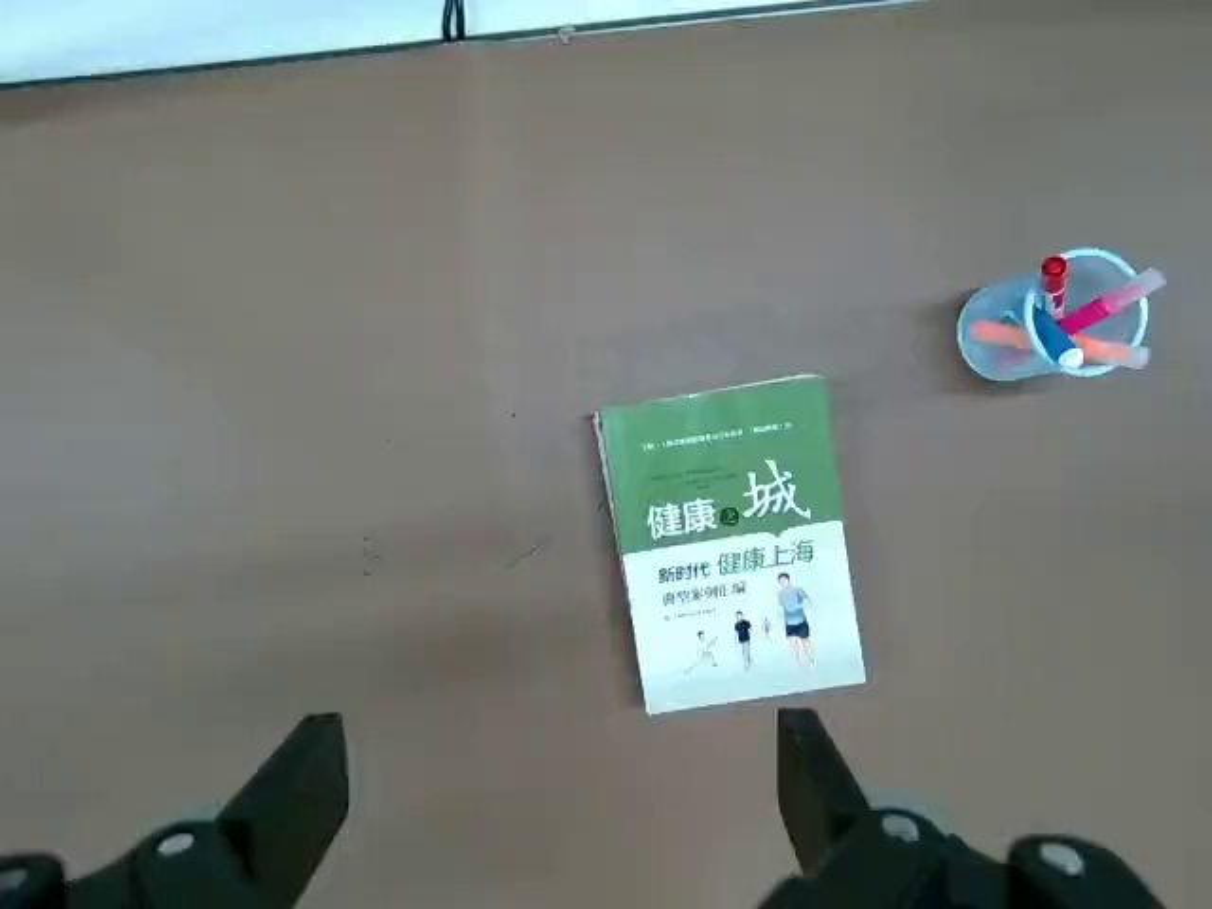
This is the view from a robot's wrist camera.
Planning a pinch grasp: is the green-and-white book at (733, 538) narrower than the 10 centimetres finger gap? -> No.
